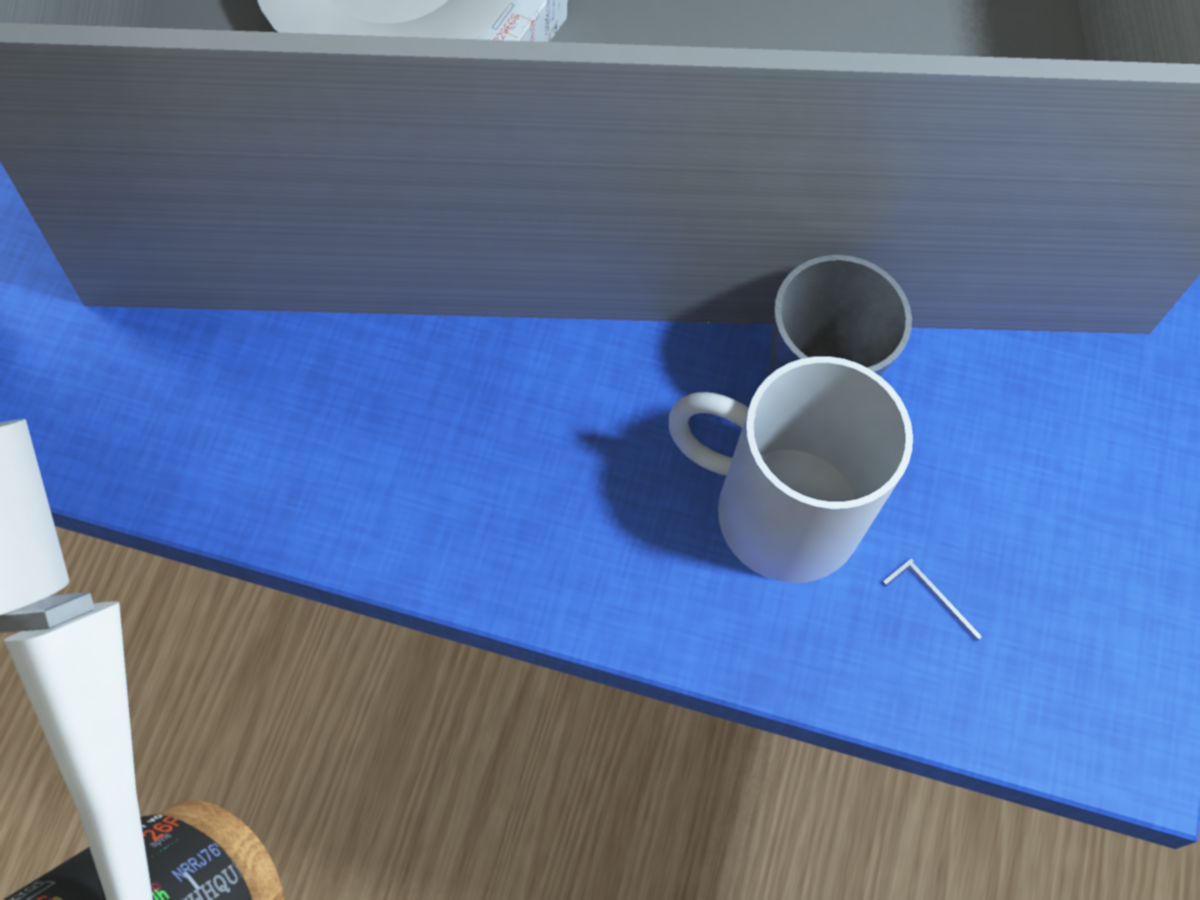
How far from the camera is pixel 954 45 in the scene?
0.876 meters

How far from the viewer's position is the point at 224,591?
4.692 ft

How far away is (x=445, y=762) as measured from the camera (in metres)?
1.371

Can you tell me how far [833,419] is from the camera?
714 millimetres

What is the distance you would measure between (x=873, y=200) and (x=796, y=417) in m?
0.116

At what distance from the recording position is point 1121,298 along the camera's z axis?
2.508 ft

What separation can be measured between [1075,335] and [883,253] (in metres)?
0.150

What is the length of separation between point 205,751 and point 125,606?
0.174m

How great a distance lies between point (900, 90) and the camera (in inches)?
23.73

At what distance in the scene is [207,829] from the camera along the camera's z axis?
0.502 m

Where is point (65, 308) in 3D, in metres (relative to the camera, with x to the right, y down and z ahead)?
(-0.295, -0.078, 0.775)

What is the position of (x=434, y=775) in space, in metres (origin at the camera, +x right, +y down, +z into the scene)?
(-0.161, 0.317, 1.366)

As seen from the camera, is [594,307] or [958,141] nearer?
[958,141]

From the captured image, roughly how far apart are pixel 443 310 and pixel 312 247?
8.9 cm

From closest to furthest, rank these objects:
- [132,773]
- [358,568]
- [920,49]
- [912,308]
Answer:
1. [132,773]
2. [358,568]
3. [912,308]
4. [920,49]

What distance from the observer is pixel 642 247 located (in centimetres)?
71.9

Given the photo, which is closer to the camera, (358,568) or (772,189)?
(772,189)
